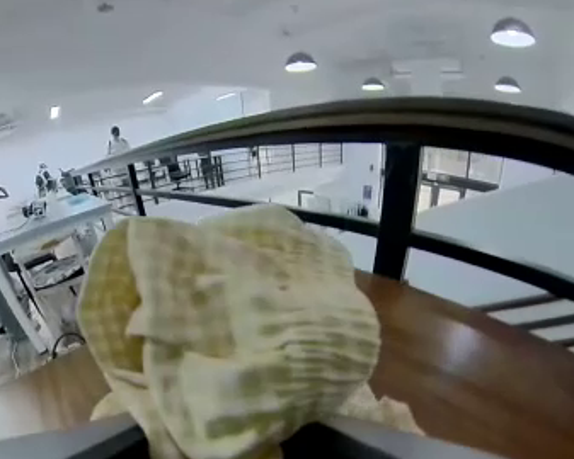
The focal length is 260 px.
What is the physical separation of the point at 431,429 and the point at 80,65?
4869 mm

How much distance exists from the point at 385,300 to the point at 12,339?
7.498ft

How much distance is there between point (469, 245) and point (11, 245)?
1.744 metres

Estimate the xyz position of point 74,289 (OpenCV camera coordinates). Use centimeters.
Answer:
(-185.1, 46.3, 173.9)

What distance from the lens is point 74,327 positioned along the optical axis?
1.308 m

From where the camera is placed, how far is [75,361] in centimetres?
23.9

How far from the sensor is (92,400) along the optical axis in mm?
188

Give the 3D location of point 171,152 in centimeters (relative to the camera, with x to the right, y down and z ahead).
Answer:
(-42.2, -30.5, 90.9)

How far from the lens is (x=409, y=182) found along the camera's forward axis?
43.8 cm

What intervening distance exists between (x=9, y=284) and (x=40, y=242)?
33.1 centimetres

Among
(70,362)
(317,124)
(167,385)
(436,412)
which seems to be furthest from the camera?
(317,124)

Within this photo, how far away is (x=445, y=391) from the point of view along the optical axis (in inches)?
8.60

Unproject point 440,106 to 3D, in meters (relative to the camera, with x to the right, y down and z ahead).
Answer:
(0.231, -0.190, 0.367)

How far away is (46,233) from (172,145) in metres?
0.893

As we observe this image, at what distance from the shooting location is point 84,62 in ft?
9.419

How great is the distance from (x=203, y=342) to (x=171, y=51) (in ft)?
16.816

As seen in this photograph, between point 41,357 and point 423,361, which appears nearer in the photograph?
point 423,361

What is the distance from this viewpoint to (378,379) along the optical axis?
0.781 feet

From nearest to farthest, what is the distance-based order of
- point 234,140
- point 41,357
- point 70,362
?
point 70,362
point 234,140
point 41,357

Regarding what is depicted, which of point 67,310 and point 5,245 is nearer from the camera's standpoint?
point 5,245

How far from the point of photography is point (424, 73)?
5.177m

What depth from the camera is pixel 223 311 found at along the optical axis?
0.070 metres

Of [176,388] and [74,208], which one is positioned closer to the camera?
[176,388]
